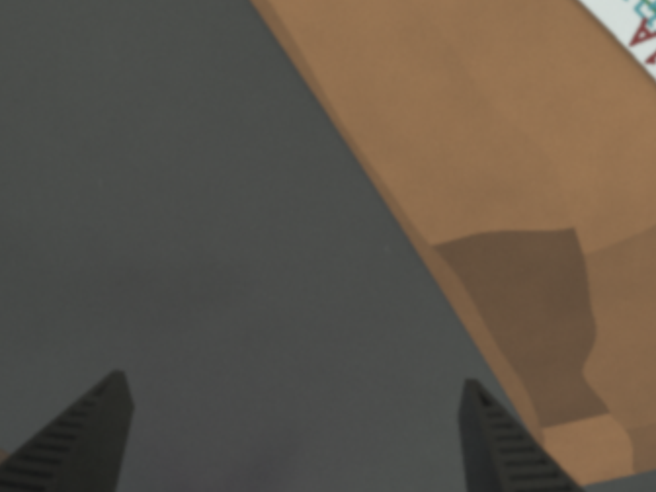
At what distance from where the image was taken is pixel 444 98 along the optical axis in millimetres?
147

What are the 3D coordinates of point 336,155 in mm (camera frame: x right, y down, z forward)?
(2, -25, 166)

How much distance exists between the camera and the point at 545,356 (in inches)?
8.50

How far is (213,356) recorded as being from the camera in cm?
24.6

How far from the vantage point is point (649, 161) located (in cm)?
15.0

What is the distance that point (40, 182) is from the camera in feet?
0.618

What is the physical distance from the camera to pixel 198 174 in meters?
0.177

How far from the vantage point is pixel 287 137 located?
16.4 centimetres

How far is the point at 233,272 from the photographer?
0.676 ft

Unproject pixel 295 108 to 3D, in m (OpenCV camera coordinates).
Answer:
(-0.009, -0.037, 0.156)

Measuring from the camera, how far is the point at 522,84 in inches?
5.55

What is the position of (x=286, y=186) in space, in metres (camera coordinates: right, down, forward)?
(-0.012, -0.018, 0.176)
